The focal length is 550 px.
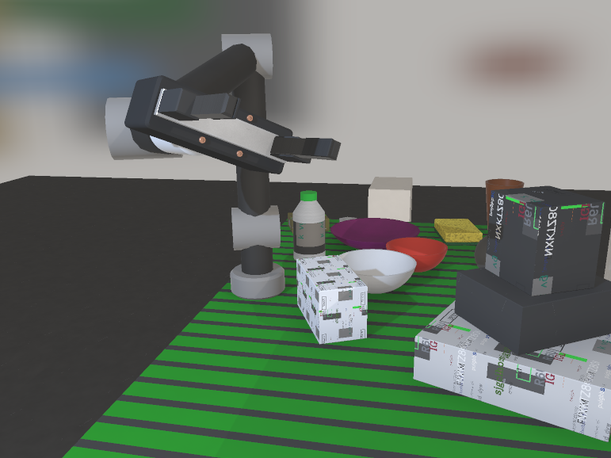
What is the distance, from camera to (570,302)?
0.57 m

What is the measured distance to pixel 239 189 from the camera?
0.83 m

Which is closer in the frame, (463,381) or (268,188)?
(463,381)

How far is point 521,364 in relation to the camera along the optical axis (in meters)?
0.55

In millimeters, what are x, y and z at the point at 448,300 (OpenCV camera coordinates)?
(213, 107, 828)

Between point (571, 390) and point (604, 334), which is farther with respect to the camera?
point (604, 334)

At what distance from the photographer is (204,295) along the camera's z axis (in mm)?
2900

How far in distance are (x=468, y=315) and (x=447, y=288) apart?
0.24m

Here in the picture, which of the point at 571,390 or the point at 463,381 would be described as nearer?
the point at 571,390

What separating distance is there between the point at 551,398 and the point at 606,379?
52 millimetres

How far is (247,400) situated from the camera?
58.8 cm

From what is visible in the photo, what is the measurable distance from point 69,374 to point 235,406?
184.6cm

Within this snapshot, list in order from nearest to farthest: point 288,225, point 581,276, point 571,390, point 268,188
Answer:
point 571,390 → point 581,276 → point 268,188 → point 288,225

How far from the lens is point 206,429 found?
542 millimetres

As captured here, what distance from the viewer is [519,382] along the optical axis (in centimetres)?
54.9

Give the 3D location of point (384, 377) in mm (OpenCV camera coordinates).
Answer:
(89, 168, 626)

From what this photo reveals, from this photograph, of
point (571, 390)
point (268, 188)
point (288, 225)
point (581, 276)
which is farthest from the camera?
point (288, 225)

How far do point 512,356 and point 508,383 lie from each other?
2.7 centimetres

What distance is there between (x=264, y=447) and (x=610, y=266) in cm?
201.3

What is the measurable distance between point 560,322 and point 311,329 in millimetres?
307

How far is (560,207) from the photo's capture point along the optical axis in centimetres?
55.0

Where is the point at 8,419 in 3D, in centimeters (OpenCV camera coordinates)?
(-101.5, 65.0, 189.3)

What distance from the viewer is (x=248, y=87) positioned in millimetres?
796
